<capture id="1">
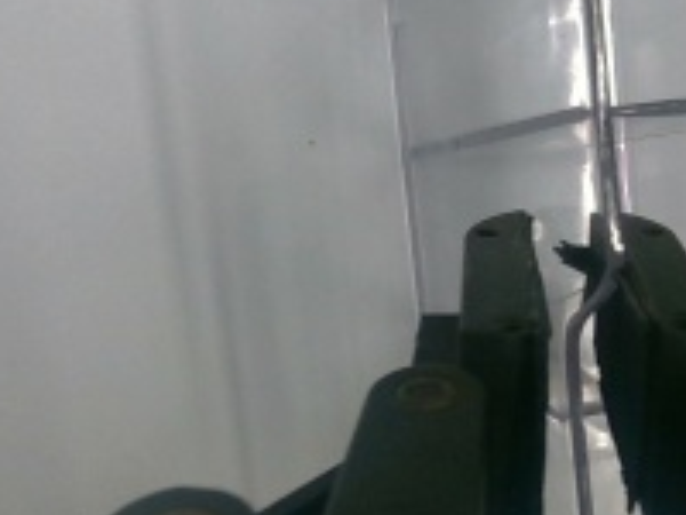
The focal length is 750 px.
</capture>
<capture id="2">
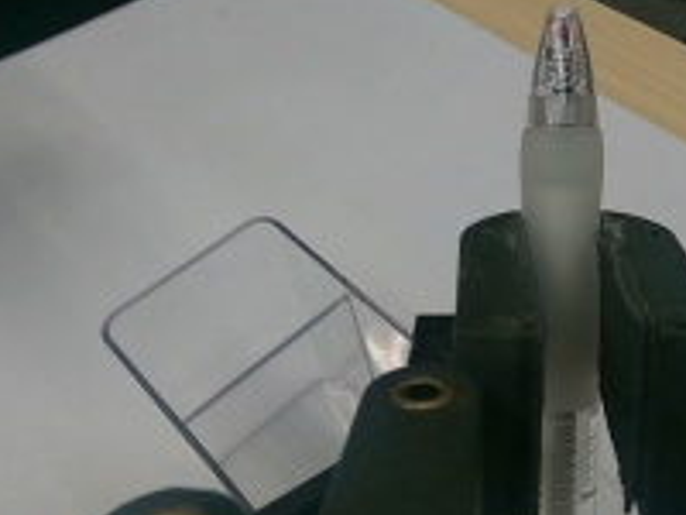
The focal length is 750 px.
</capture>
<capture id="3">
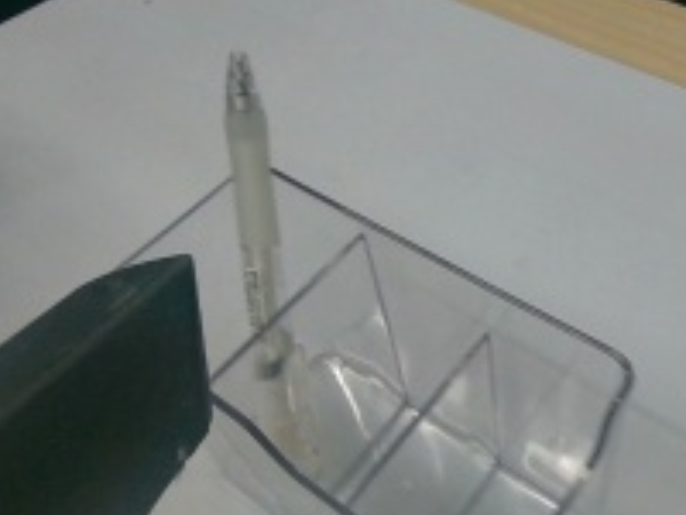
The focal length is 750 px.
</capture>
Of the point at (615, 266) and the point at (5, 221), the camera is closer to the point at (615, 266).
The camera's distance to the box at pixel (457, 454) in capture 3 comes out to 261 mm.
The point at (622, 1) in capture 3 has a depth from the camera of 446 mm.
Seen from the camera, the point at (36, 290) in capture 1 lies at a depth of 158 mm.
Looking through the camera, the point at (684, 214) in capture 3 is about 306 mm away.
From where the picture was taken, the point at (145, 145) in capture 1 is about 162 mm away.
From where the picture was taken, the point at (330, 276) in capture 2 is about 362 mm away.
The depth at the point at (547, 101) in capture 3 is 370 mm.
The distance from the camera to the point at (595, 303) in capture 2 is 95 mm.
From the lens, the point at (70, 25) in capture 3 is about 497 mm away.
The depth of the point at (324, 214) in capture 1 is 174 mm.
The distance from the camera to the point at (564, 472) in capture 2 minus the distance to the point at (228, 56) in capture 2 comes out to -394 mm.
